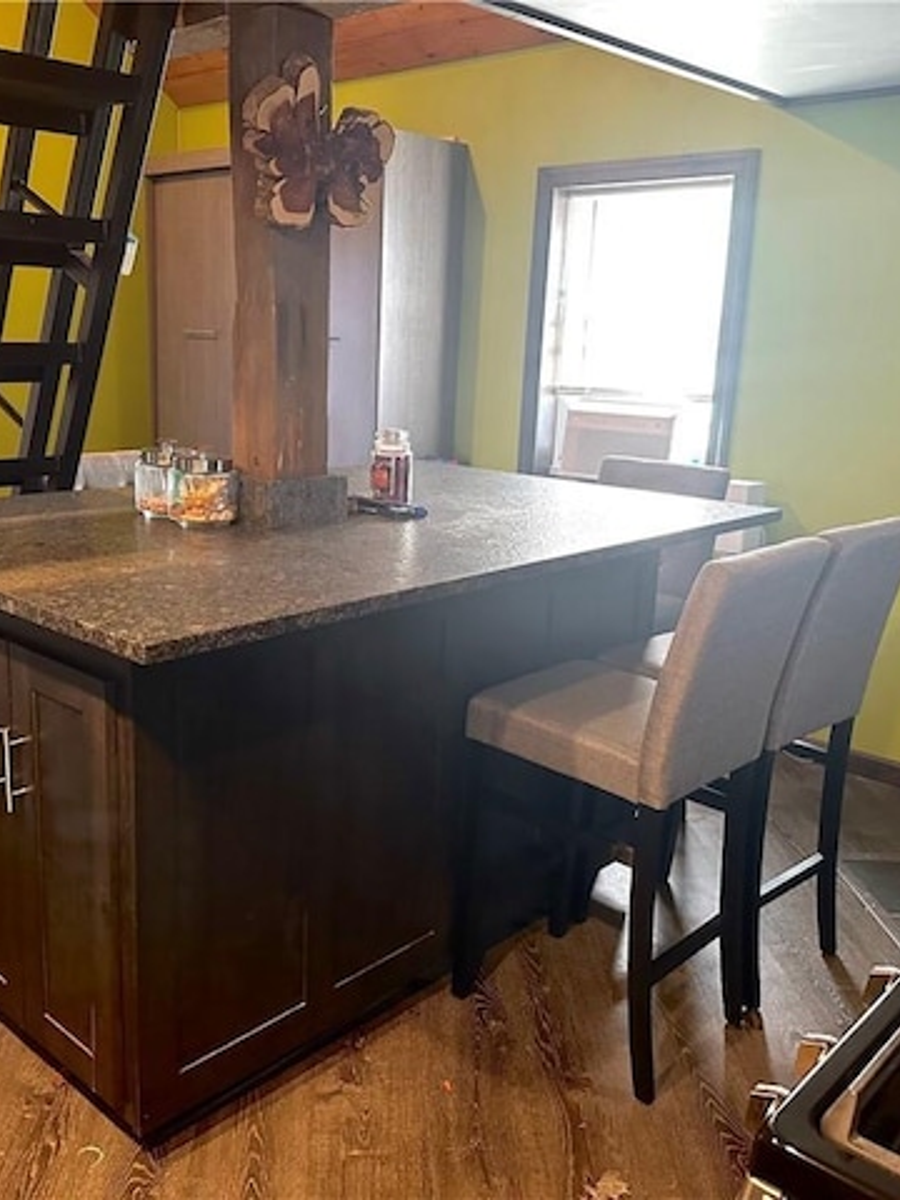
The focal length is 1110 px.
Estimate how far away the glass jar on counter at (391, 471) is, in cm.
252.5
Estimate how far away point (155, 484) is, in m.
2.342
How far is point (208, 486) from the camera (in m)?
2.271
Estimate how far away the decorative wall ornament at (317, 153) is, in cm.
212.1
